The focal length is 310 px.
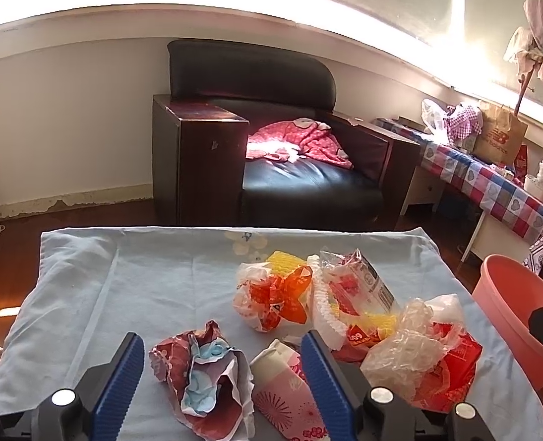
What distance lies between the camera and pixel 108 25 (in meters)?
0.951

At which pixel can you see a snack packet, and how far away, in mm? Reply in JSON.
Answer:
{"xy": [355, 290], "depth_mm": 198}

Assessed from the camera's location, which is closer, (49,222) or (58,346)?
(58,346)

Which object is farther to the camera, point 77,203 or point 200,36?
point 77,203

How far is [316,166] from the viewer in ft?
3.647

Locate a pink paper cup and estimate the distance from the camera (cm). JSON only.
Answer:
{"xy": [285, 399], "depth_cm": 16.9}

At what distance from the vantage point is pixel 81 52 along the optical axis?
0.971 metres

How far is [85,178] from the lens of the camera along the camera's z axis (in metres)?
1.277

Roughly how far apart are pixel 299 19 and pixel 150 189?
117.5cm

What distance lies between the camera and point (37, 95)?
962mm

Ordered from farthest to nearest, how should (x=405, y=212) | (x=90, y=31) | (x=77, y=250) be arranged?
(x=405, y=212)
(x=90, y=31)
(x=77, y=250)

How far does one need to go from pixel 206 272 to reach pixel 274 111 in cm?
111.6

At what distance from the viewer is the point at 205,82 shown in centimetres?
115.2

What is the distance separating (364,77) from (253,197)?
4.255 feet

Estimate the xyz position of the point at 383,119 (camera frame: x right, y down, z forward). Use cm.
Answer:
(75.4, -67.8, 187.2)

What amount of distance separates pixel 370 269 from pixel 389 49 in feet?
6.312

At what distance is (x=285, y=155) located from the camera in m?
1.117

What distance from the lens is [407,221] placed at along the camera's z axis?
176.2 cm

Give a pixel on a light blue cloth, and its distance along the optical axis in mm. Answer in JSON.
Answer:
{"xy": [147, 300], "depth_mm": 260}

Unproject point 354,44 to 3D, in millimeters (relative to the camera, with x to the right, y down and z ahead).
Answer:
(501, -998, 1483)
